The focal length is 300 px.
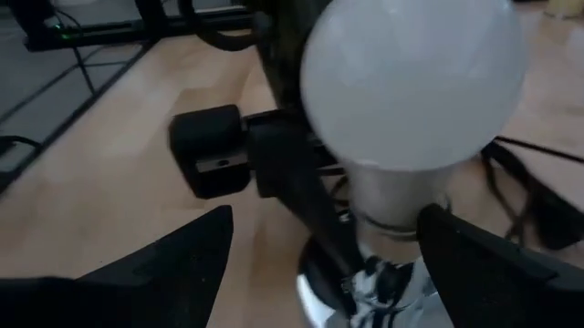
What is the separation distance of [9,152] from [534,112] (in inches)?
20.75

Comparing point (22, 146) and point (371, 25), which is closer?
point (371, 25)

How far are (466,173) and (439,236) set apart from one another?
0.177m

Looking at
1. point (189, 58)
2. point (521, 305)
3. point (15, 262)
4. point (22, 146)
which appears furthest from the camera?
point (189, 58)

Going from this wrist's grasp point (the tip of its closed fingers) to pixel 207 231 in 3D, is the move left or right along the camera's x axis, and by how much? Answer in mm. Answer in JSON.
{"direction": "left", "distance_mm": 35}

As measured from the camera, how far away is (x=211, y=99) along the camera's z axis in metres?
0.373

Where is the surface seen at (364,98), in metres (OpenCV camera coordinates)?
(0.018, -0.017, 0.075)

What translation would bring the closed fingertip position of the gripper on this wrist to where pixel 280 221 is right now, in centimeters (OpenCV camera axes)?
(-2.0, 2.3, 11.0)

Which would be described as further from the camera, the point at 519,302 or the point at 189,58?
the point at 189,58

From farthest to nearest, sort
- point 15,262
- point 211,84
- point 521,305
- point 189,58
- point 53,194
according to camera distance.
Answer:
point 189,58 > point 211,84 > point 53,194 > point 15,262 > point 521,305

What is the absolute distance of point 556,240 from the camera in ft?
0.610

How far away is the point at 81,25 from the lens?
1.949 ft

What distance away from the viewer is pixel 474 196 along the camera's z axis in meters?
0.219

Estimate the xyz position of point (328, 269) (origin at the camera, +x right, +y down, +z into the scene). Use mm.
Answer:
(19, 55, 157)

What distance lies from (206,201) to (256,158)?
0.104 m

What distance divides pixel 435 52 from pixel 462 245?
0.166 feet

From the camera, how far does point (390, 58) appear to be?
7.0cm

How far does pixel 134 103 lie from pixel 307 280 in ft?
1.125

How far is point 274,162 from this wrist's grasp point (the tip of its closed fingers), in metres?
0.051

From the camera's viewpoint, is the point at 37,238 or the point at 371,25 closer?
the point at 371,25

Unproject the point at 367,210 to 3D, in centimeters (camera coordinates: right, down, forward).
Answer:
(2.8, 1.7, 11.0)

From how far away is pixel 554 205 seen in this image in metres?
0.203

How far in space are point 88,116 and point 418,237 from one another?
41.9 cm

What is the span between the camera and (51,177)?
0.283 metres

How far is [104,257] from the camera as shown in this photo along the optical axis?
0.684 feet

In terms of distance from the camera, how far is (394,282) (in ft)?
0.468

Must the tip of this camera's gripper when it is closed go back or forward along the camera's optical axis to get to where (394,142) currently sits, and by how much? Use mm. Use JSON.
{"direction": "back", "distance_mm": 32}
